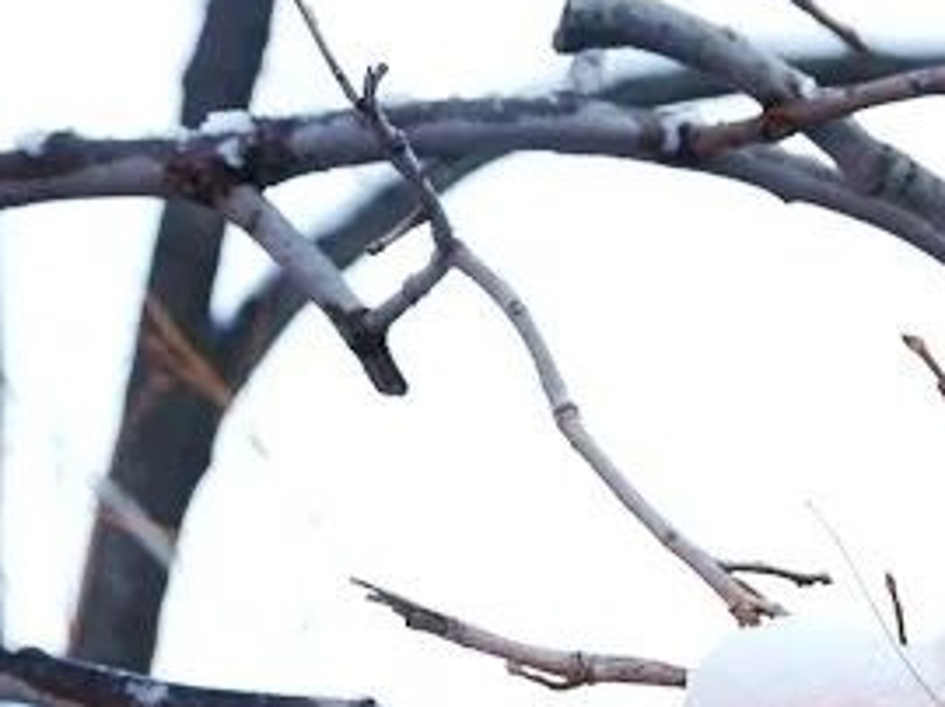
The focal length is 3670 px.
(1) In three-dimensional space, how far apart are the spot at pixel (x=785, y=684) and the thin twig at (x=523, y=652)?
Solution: 5.2 cm
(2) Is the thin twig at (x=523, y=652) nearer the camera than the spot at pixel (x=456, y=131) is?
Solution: yep
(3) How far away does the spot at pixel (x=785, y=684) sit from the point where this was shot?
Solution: 72.6 cm
